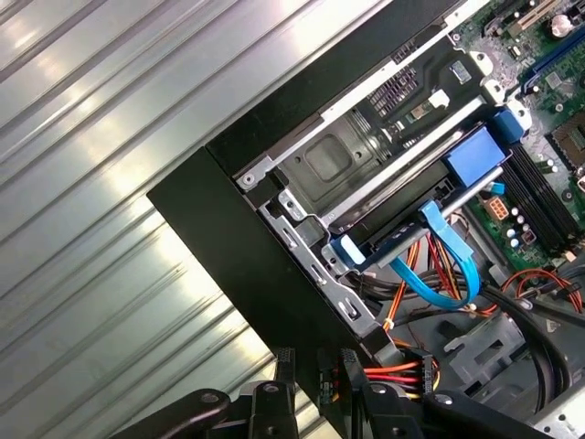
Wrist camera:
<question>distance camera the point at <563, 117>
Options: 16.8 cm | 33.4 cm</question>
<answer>33.4 cm</answer>
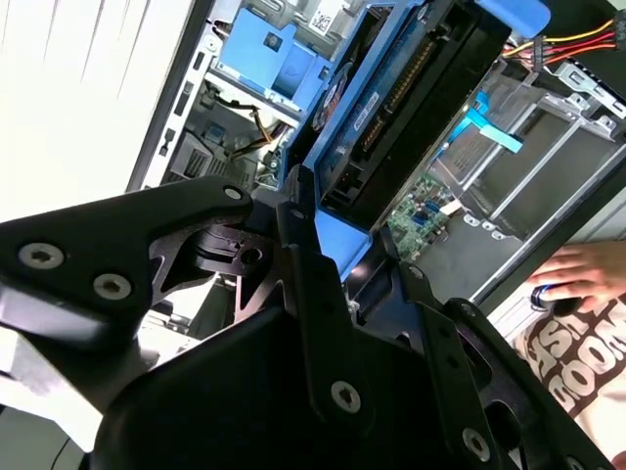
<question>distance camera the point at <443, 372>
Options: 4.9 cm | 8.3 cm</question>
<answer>8.3 cm</answer>
